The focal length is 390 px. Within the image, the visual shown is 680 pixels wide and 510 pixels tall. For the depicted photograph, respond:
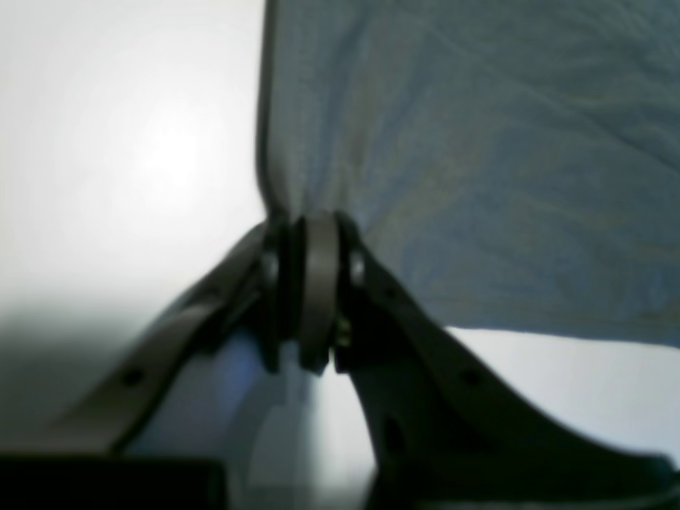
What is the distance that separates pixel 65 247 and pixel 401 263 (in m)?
0.116

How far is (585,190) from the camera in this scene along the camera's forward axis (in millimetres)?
193

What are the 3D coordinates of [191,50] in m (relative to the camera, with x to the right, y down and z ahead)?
(-0.049, -0.068, 0.124)

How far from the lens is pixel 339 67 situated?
13.7 centimetres

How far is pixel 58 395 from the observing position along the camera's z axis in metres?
0.111

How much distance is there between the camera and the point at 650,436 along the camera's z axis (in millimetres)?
244

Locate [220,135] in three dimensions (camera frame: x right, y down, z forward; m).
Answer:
(-0.041, -0.041, 0.129)

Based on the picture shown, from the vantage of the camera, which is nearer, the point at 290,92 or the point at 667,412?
the point at 290,92

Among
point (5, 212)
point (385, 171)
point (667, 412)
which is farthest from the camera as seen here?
point (667, 412)

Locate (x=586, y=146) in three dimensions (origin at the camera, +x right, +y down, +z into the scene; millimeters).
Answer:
(115, -51, 192)

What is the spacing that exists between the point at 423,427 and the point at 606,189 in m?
0.183

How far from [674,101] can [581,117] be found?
6.8 centimetres

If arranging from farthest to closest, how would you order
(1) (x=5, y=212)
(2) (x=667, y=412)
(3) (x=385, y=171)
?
1. (2) (x=667, y=412)
2. (3) (x=385, y=171)
3. (1) (x=5, y=212)

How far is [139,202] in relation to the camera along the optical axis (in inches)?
4.70

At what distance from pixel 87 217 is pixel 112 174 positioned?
0.016 metres

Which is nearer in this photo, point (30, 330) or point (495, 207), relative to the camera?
point (30, 330)

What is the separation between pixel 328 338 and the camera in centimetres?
10.1

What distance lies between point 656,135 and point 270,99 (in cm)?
20.1

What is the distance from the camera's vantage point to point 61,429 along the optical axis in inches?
1.94

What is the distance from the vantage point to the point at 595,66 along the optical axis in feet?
0.626

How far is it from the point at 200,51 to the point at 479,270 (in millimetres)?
136

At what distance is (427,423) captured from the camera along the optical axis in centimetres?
6.9

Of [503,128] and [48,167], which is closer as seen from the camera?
[48,167]
